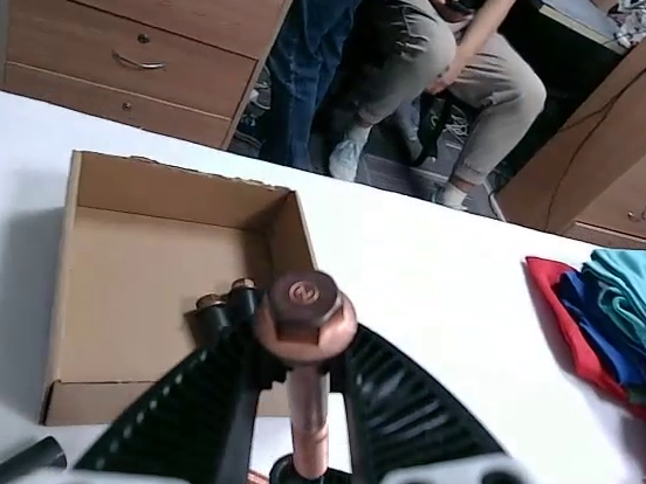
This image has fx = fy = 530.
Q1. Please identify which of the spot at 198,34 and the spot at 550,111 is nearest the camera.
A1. the spot at 198,34

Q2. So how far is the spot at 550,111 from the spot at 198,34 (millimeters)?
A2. approximately 1736 millimeters

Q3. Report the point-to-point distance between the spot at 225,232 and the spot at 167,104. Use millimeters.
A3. approximately 861 millimeters

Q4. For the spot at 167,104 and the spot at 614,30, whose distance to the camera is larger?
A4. the spot at 614,30

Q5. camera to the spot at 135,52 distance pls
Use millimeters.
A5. approximately 1057 millimeters

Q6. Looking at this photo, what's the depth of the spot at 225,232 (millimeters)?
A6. approximately 410 millimeters

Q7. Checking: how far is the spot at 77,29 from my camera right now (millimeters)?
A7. approximately 999 millimeters

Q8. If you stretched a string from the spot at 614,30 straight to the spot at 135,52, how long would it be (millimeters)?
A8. approximately 1921 millimeters

